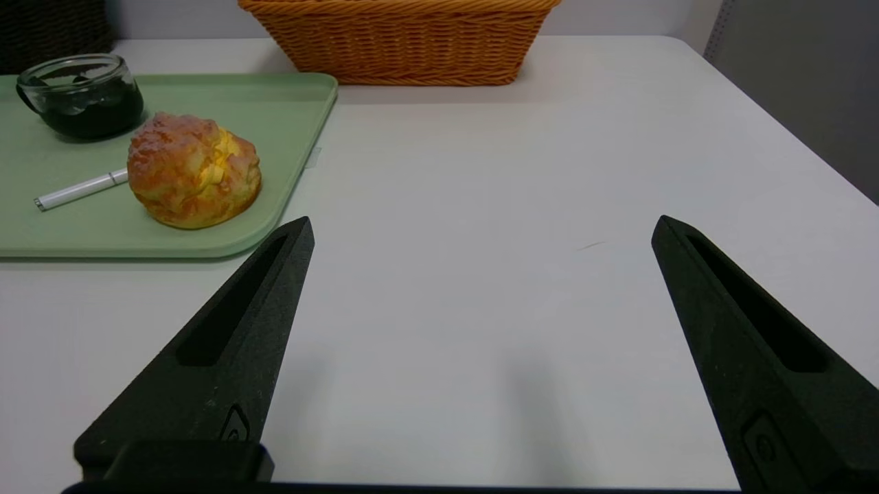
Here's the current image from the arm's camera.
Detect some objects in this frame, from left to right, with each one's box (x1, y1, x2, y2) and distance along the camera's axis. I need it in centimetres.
- green tray: [0, 73, 337, 258], 40.3 cm
- glass cup: [16, 54, 144, 139], 35.3 cm
- white marker pen: [34, 169, 128, 211], 29.8 cm
- brown bread bun: [127, 112, 261, 229], 26.0 cm
- brown wicker basket: [238, 0, 561, 86], 41.6 cm

